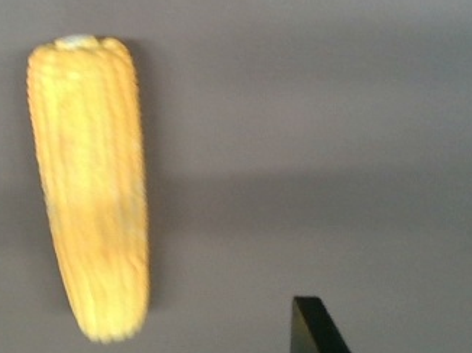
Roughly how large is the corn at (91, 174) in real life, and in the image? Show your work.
Real size: about 15.6 cm
Endpoints: (76, 36), (110, 341)
Apparent size = sqrt((110 - 76)^2 + (341 - 36)^2) = 307 px
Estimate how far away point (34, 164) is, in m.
0.302
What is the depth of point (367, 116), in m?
0.296
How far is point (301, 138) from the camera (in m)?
0.299
